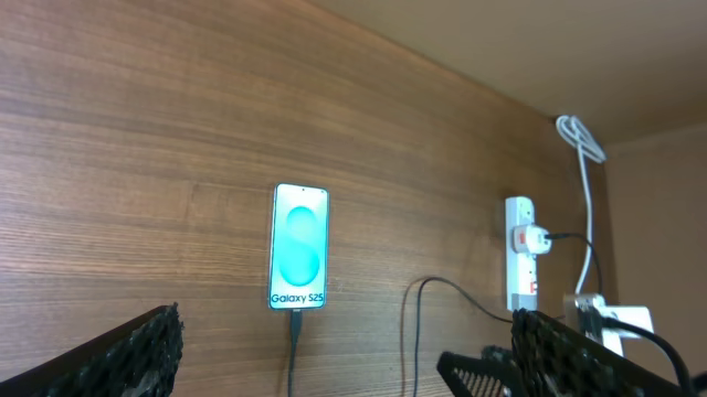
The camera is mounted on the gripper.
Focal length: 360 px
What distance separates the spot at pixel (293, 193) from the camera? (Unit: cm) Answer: The spot at pixel (293, 193) sits about 43.3cm away.
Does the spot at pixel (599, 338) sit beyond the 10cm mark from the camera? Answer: Yes.
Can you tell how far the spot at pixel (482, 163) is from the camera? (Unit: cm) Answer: I'd say 65.1cm.
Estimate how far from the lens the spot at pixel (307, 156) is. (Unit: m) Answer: 0.462m, roughly.
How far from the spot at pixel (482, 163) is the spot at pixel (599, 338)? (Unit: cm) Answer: It's about 43.3cm.
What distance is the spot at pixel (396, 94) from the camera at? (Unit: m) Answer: It's about 0.563m away.
